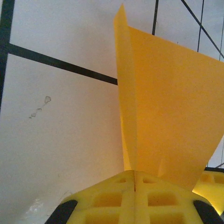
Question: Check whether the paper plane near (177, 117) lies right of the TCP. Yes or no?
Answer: Yes.

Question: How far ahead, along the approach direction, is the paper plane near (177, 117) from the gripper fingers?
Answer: 32 mm.

